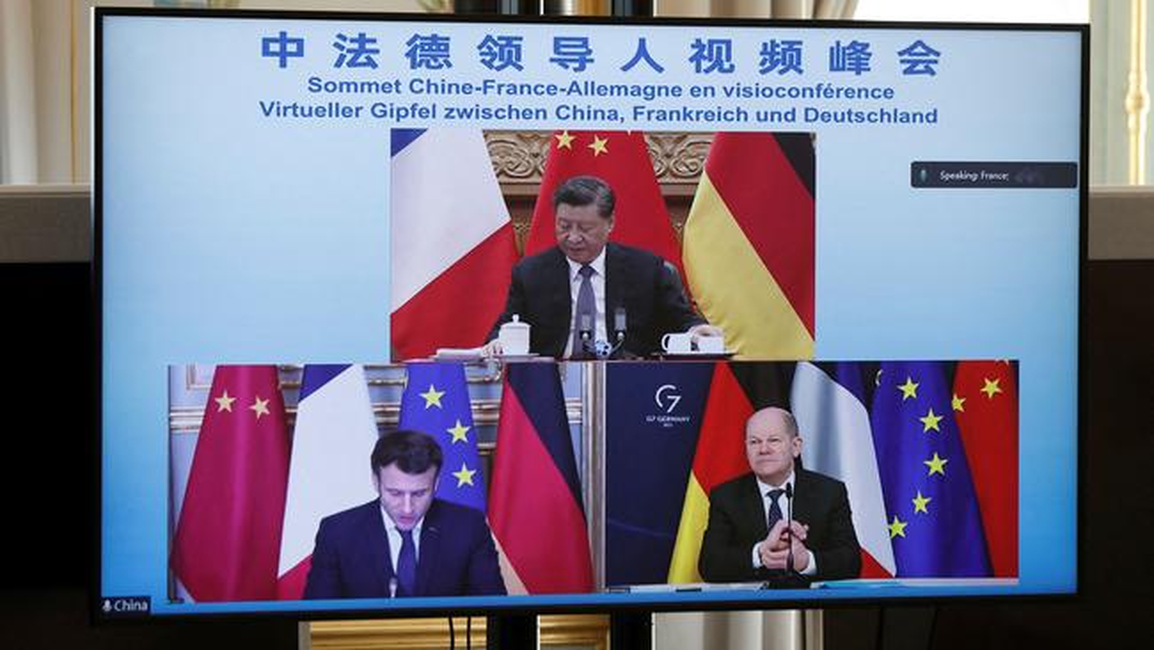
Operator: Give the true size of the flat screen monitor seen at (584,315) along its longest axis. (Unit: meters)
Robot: 1.430
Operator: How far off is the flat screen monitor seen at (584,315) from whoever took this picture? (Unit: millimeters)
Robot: 3066
